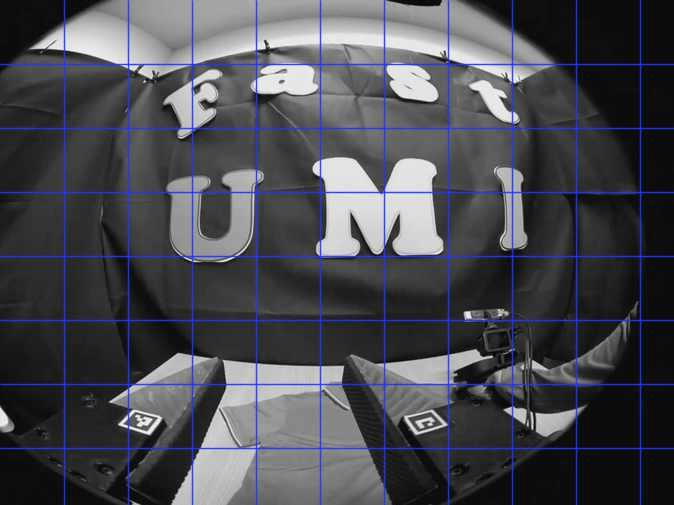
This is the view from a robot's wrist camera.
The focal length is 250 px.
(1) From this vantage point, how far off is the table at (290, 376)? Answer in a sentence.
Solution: The depth is 52.5 centimetres.
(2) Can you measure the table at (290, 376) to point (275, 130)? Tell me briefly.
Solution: roughly 80.6 centimetres
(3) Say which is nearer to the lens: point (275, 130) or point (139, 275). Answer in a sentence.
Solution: Pretty sure it's point (139, 275).
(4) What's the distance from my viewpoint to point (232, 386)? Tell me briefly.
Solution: Looks like 44.9 centimetres.
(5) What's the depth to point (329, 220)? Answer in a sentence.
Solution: The camera is 62.6 centimetres from point (329, 220).
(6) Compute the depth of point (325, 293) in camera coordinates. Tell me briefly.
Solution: 60.6 centimetres from the camera.
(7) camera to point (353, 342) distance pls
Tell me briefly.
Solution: Around 61.3 centimetres.
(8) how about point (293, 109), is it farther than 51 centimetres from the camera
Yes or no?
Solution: Yes
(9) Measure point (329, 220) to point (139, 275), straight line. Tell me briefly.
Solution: Estimated: 58.9 centimetres.
